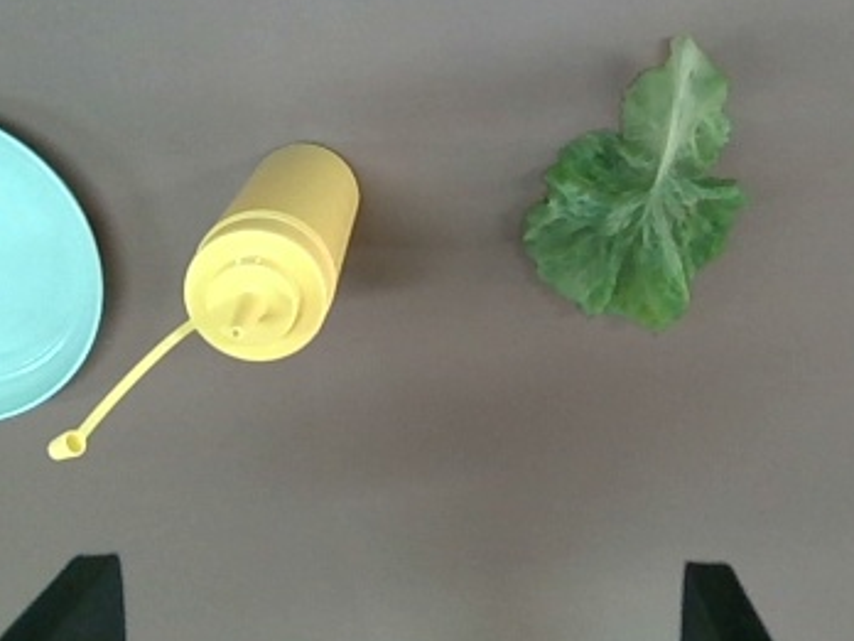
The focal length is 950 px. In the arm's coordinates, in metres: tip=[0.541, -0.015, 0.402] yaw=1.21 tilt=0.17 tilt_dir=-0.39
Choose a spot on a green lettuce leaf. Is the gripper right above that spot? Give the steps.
Green lettuce leaf: pixel (634, 212)
Spot straight below the gripper: (450, 143)
Error right in the picture ≈ 0.106 m
Error up in the picture ≈ -0.040 m
Picture right, in the arm's axes = (cos(yaw), sin(yaw)) = (cos(1.21), sin(1.21)) = (0.353, 0.936)
Picture up, in the arm's axes = (-sin(yaw), cos(yaw)) = (-0.936, 0.353)
Move = error right * picture right + error up * picture up = 0.106 * (0.353, 0.936) + (-0.040) * (-0.936, 0.353) = (0.075, 0.085) m
Goal = tip + move = (0.541, -0.015) + (0.075, 0.085) = (0.616, 0.070) m
Distance to move = sqrt(0.075^2 + 0.085^2) = 0.113 m
Lined up (within 0.02 m)? 0.113 >= 0.02, so no
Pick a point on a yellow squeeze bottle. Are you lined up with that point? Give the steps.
Yellow squeeze bottle: pixel (263, 271)
Spot straight below the gripper: (450, 143)
Error right in the picture ≈ -0.075 m
Error up in the picture ≈ -0.021 m
Picture right, in the arm's axes = (cos(yaw), sin(yaw)) = (cos(1.21), sin(1.21)) = (0.353, 0.936)
Picture up, in the arm's axes = (-sin(yaw), cos(yaw)) = (-0.936, 0.353)
Move = error right * picture right + error up * picture up = -0.075 * (0.353, 0.936) + (-0.021) * (-0.936, 0.353) = (-0.007, -0.078) m
Goal = tip + move = (0.541, -0.015) + (-0.007, -0.078) = (0.534, -0.093) m
Distance to move = sqrt((-0.007)^2 + (-0.078)^2) = 0.078 m
Lined up (within 0.02 m)? 0.078 >= 0.02, so no
